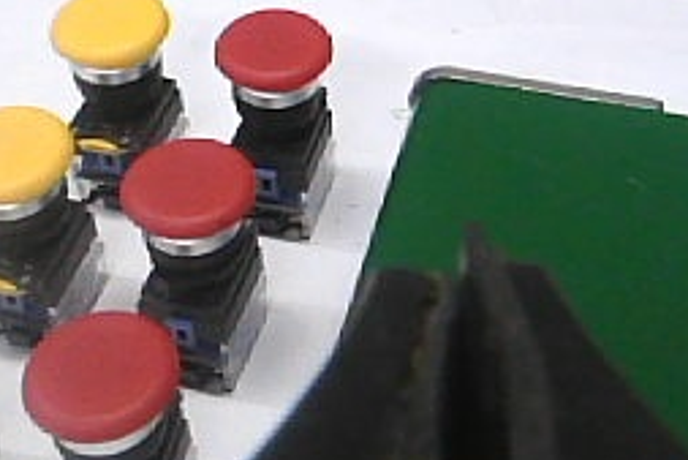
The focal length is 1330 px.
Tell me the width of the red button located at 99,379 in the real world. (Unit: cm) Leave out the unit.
3.7
